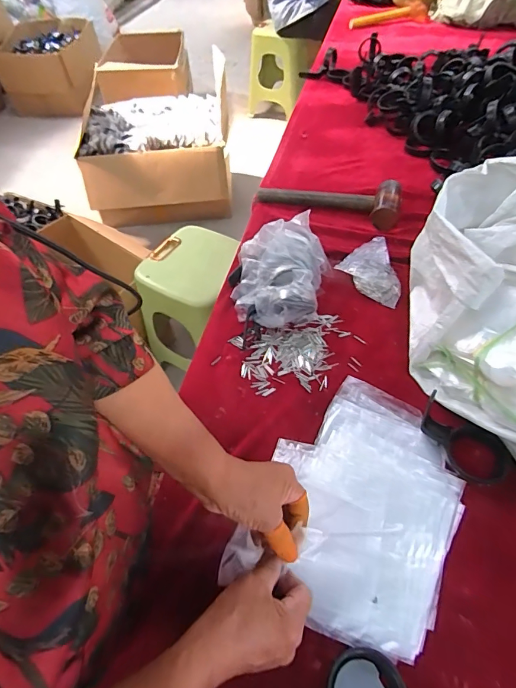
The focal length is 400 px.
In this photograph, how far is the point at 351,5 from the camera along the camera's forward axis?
1.807m

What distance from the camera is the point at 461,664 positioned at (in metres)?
0.383

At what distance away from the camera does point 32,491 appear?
213 millimetres

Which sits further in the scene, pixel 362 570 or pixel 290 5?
pixel 290 5

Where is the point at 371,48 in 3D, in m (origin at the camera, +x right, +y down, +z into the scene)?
(0.370, -0.958, 1.296)

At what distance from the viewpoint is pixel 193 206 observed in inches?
72.97

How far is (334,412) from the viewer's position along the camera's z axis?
53.8 cm

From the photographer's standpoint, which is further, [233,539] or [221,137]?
[221,137]

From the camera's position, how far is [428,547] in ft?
1.419

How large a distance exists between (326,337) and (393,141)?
665mm

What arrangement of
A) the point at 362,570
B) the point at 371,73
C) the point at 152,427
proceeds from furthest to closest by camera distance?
the point at 371,73 > the point at 362,570 > the point at 152,427

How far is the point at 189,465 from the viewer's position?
364 millimetres

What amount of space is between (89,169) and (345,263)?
151.4 cm

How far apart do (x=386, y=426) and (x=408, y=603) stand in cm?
19.9

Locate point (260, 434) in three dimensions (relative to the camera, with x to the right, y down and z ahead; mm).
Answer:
(3, 121, 533)

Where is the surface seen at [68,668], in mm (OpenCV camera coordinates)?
(-135, 233, 286)

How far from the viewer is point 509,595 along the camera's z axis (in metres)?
0.420

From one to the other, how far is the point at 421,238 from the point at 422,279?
0.063 meters

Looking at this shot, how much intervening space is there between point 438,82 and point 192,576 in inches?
50.04

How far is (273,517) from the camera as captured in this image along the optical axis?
36.9 centimetres

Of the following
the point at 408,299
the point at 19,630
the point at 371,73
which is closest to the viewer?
the point at 19,630

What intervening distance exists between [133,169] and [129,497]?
1.741m

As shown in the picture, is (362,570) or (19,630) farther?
(362,570)
